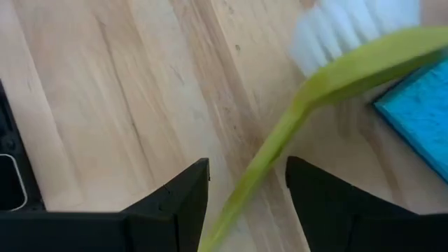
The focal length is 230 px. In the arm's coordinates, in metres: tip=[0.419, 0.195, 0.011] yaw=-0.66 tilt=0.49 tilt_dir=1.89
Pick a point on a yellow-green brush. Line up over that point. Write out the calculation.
Yellow-green brush: at (329, 99)
Going straight down, the gripper lands at: (247, 165)
Error right in the picture ≈ 0.035 m
Error up in the picture ≈ 0.031 m
Picture right, in the arm's axes = (cos(yaw), sin(yaw)) = (cos(-0.66), sin(-0.66)) = (0.790, -0.613)
Picture up, in the arm's axes = (-sin(yaw), cos(yaw)) = (0.613, 0.790)
Move = error right * picture right + error up * picture up = 0.035 * (0.790, -0.613) + 0.031 * (0.613, 0.790) = (0.047, 0.003) m
New position = tip + move = (0.419, 0.195) + (0.047, 0.003) = (0.466, 0.198) m
Length of the move = sqrt(0.047^2 + 0.003^2) = 0.047 m
Lined up already (within 0.02 m)? 0.047 >= 0.02, so no
